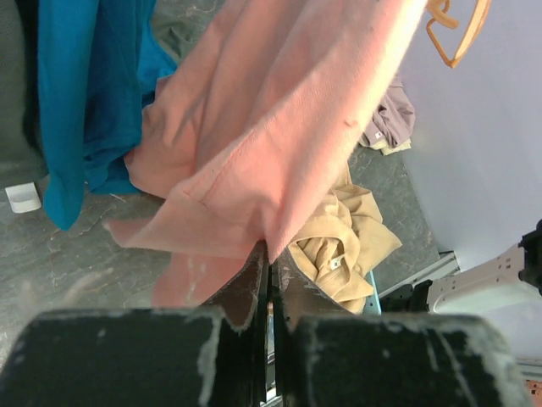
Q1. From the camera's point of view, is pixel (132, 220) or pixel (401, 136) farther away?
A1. pixel (401, 136)

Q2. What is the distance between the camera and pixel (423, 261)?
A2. approximately 80.5 cm

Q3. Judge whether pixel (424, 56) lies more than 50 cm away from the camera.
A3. yes

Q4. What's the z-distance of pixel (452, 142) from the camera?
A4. approximately 83.1 cm

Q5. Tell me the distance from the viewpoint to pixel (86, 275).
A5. approximately 42.6 cm

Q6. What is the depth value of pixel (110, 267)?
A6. approximately 44.3 cm

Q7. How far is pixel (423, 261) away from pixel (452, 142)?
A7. approximately 30.9 cm

